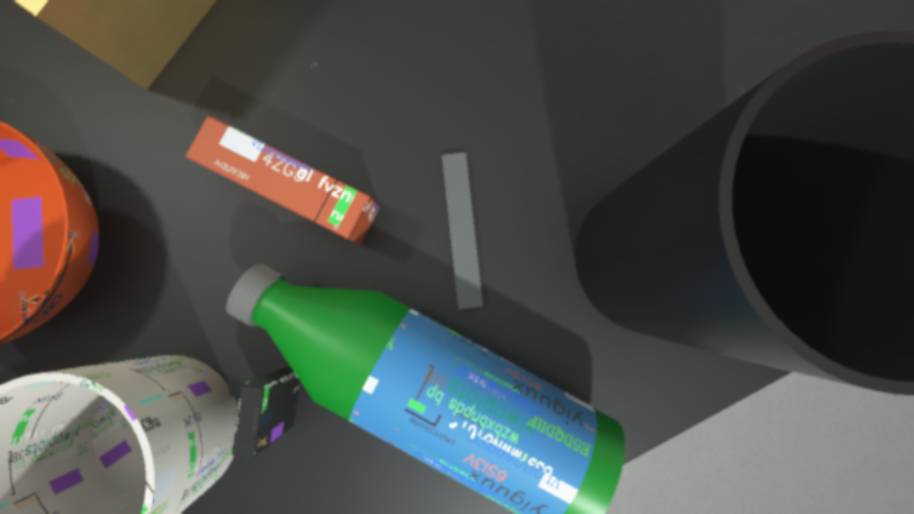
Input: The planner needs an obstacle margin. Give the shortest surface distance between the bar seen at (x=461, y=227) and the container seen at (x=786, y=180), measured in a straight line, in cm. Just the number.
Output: 5.7
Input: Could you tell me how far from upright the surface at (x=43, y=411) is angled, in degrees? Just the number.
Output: 2
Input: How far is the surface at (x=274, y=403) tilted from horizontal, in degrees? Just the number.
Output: 90
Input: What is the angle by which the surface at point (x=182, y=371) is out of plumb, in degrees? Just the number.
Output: 3
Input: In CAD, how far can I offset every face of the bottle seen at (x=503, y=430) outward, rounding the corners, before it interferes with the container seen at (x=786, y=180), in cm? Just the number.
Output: 4.5
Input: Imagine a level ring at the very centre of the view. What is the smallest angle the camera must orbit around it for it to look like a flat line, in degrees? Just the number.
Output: 85
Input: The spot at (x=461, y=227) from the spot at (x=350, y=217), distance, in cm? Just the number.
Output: 6.5
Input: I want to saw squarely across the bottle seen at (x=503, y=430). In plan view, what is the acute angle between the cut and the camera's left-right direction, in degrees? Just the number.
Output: 60
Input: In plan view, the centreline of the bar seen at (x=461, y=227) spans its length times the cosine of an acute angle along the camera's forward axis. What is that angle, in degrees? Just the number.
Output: 5
